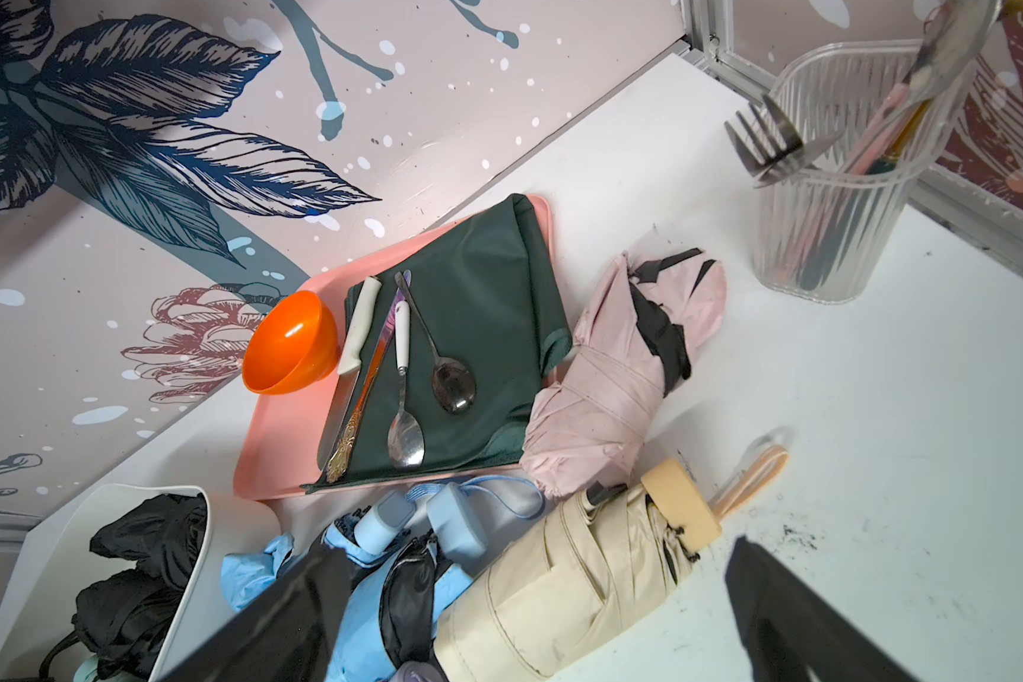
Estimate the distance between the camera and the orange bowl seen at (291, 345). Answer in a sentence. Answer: From the look of it, the orange bowl seen at (291, 345) is 0.456 m from the camera.
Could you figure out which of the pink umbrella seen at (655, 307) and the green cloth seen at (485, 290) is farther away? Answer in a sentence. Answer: Of the pink umbrella seen at (655, 307) and the green cloth seen at (485, 290), the one with the larger depth is the green cloth.
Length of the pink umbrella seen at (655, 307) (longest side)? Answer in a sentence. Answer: Measured end to end, the pink umbrella seen at (655, 307) is approximately 0.176 m.
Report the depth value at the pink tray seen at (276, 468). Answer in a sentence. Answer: Relative to the camera, the pink tray seen at (276, 468) sits at a depth of 0.428 m.
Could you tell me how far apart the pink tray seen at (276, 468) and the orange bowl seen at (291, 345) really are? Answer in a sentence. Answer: Going straight from the pink tray seen at (276, 468) to the orange bowl seen at (291, 345) covers 0.126 m.
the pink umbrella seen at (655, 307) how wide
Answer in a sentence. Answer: Width-wise, the pink umbrella seen at (655, 307) comes in at 0.066 m.
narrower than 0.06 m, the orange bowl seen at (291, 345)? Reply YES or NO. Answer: NO
